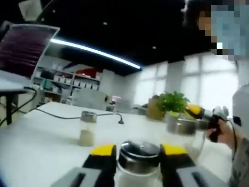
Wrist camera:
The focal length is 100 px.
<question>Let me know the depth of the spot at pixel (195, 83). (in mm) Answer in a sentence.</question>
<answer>The spot at pixel (195, 83) sits 2257 mm from the camera.</answer>
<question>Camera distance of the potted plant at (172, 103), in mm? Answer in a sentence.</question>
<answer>Along the camera's viewing axis, the potted plant at (172, 103) is 969 mm out.</answer>
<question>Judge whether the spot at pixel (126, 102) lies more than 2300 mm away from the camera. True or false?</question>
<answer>True</answer>
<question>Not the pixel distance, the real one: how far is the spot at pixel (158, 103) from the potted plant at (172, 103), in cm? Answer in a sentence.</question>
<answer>The estimated distance from the potted plant at (172, 103) to the spot at pixel (158, 103) is 20.5 cm.</answer>
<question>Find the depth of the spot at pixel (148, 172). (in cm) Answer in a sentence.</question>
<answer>The z-distance from the camera to the spot at pixel (148, 172) is 7.4 cm.</answer>
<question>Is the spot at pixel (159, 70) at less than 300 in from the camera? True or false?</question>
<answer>True</answer>
